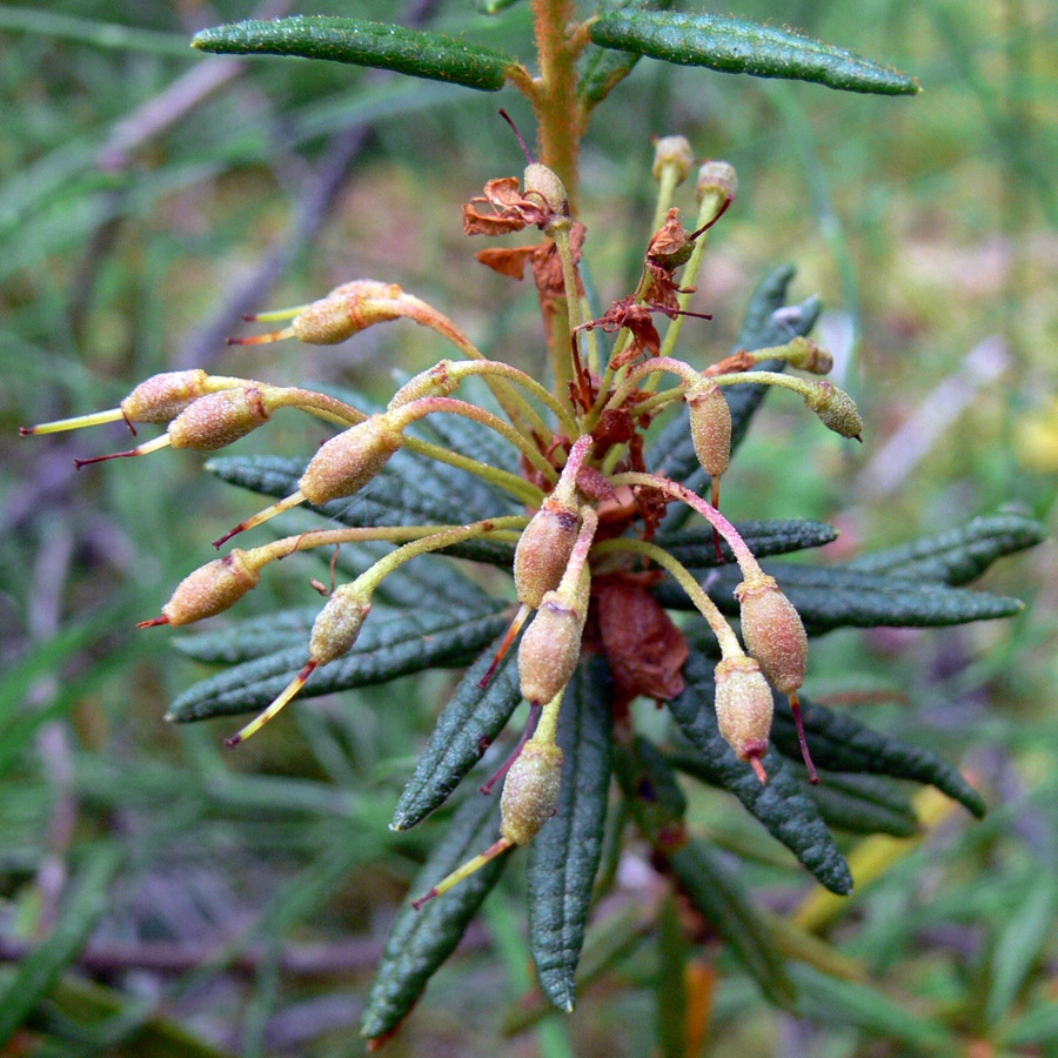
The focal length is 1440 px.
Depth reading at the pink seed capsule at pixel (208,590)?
About 6.8 centimeters from the camera.
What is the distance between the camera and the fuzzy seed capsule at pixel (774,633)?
It's 6.4 centimeters away.
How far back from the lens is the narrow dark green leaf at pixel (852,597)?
It's roughly 7.9 centimeters from the lens.
